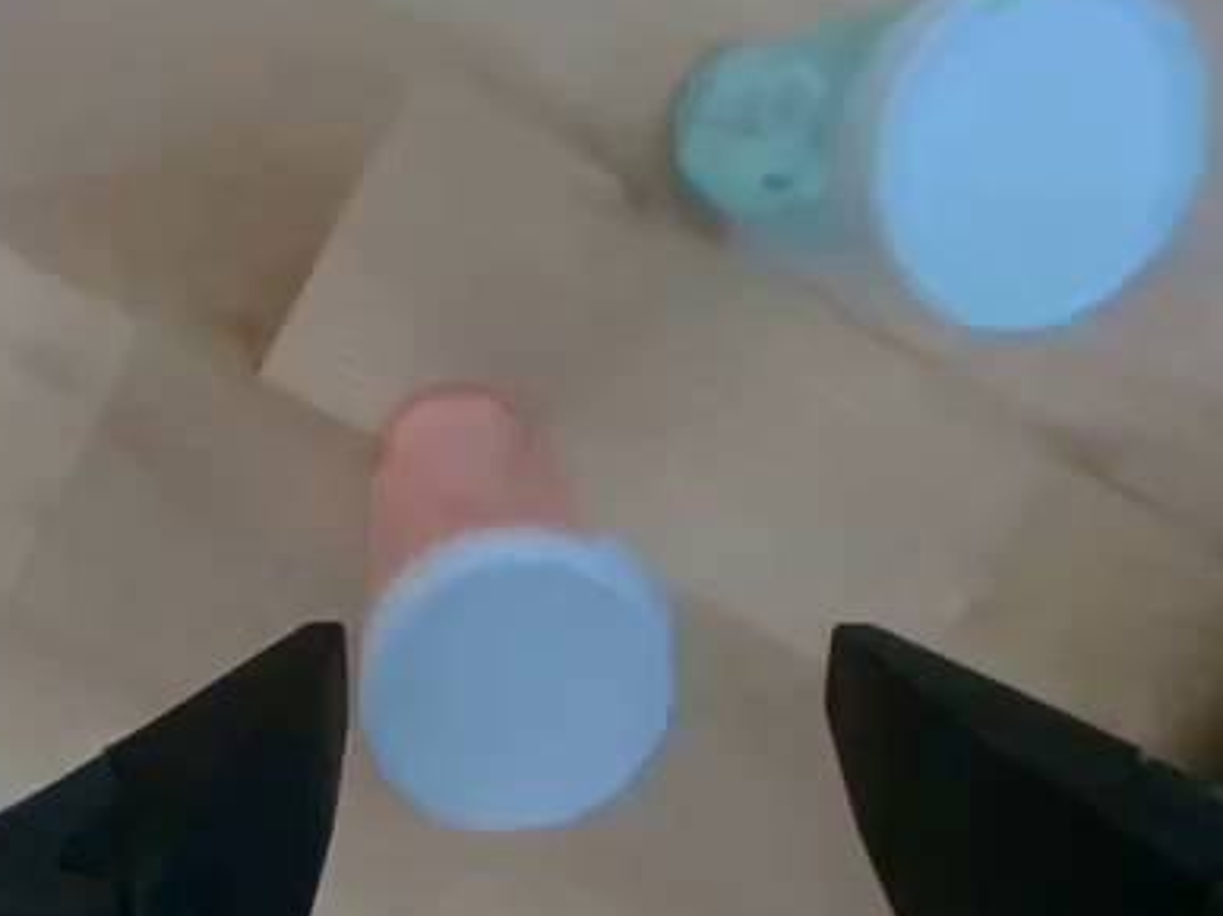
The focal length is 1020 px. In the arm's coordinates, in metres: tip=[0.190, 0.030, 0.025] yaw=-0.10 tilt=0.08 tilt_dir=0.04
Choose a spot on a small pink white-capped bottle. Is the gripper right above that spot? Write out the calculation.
Small pink white-capped bottle: at (500, 633)
Going straight down, the gripper lands at: (614, 647)
Gap right in the image ≈ -0.014 m
Gap up in the image ≈ 0.015 m
Image right, in the arm's axes = (cos(yaw), sin(yaw)) = (cos(-0.10), sin(-0.10)) = (0.995, -0.100)
Image up, in the arm's axes = (-sin(yaw), cos(yaw)) = (0.100, 0.995)
Move = gap right × image right + gap up × image up = -0.014 × (0.995, -0.100) + 0.015 × (0.100, 0.995) = (-0.012, 0.016) m
New position = tip + move = (0.190, 0.030) + (-0.012, 0.016) = (0.178, 0.046) m
Distance to move = √((-0.012)² + 0.016²) = 0.02000 m
Lined up (within 0.02 m)? 0.02000 ≥ 0.02, so no
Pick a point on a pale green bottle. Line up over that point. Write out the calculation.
Pale green bottle: at (943, 137)
Going straight down, the gripper lands at: (614, 647)
Gap right in the image ≈ 0.016 m
Gap up in the image ≈ 0.053 m
Image right, in the arm's axes = (cos(yaw), sin(yaw)) = (cos(-0.10), sin(-0.10)) = (0.995, -0.100)
Image up, in the arm's axes = (-sin(yaw), cos(yaw)) = (0.100, 0.995)
Move = gap right × image right + gap up × image up = 0.016 × (0.995, -0.100) + 0.053 × (0.100, 0.995) = (0.021, 0.051) m
New position = tip + move = (0.190, 0.030) + (0.021, 0.051) = (0.211, 0.081) m
Distance to move = √(0.021² + 0.051²) = 0.055 m
Already lined up (within 0.02 m)? 0.055 ≥ 0.02, so no
